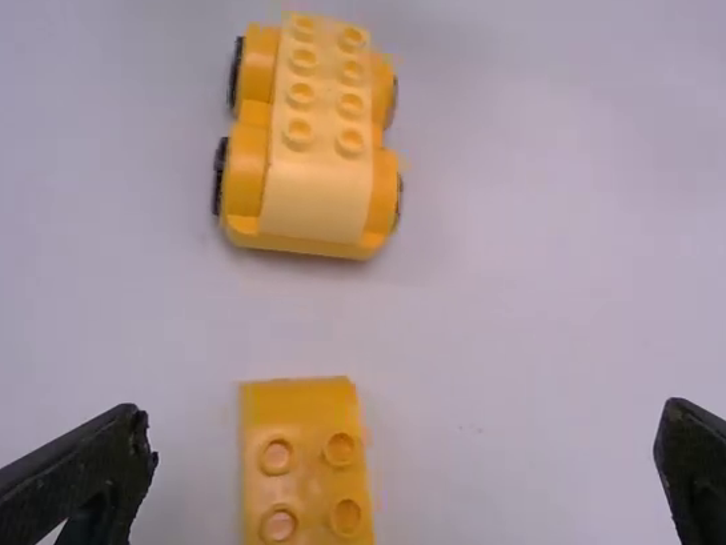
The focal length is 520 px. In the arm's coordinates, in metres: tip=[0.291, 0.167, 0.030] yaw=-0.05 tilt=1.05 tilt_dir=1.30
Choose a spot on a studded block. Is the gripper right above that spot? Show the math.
Studded block: at (307, 467)
Where the gripper would land: (338, 470)
Error right in the picture ≈ -0.007 m
Error up in the picture ≈ 0.001 m
Picture right, in the arm's axes = (cos(yaw), sin(yaw)) = (cos(-0.05), sin(-0.05)) = (0.999, -0.050)
Picture up, in the arm's axes = (-sin(yaw), cos(yaw)) = (0.050, 0.999)
Move = error right · picture right + error up · picture up = -0.007 · (0.999, -0.050) + 0.001 · (0.050, 0.999) = (-0.007, 0.001) m
Target = tip + move = (0.291, 0.167) + (-0.007, 0.001) = (0.284, 0.168) m
Length of the move = √((-0.007)² + 0.001²) = 0.007 m
Lined up (within 0.02 m)? 0.007 < 0.02, so yes
